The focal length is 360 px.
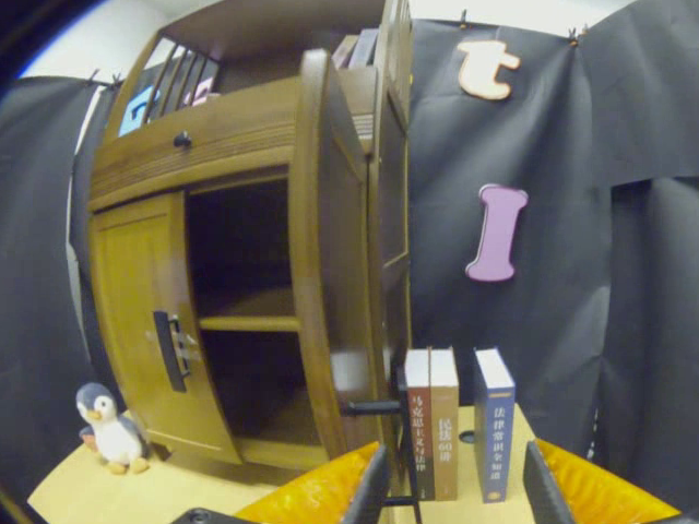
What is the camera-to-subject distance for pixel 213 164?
457mm

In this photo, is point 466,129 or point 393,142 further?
point 466,129

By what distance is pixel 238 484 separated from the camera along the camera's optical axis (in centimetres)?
53.7

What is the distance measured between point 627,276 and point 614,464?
0.67 m

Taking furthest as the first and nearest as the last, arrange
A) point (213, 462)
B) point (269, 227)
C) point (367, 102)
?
point (269, 227), point (213, 462), point (367, 102)

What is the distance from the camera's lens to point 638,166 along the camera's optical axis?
2.066 ft

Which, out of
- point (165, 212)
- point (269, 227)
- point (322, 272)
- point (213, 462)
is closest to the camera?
point (322, 272)

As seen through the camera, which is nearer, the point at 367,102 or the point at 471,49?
the point at 367,102

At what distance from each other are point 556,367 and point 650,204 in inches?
25.34

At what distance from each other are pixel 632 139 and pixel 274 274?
102.3cm

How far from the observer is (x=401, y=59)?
0.54m

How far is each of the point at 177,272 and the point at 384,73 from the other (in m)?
0.43

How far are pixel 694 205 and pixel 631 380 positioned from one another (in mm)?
560

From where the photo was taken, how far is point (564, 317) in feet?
2.95

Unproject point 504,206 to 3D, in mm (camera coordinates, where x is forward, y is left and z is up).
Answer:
(917, -429, 191)

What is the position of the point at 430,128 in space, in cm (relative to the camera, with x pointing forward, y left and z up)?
(92.9, -20.5, 44.6)

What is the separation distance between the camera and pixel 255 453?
529 mm

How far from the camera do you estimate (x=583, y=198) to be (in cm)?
88.5

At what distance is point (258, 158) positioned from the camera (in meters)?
0.44

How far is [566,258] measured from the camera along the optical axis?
89.6 centimetres

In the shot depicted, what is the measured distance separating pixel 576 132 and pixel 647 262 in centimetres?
55.1

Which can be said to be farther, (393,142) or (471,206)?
(471,206)

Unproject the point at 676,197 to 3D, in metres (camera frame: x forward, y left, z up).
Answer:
(0.485, -0.659, 0.198)
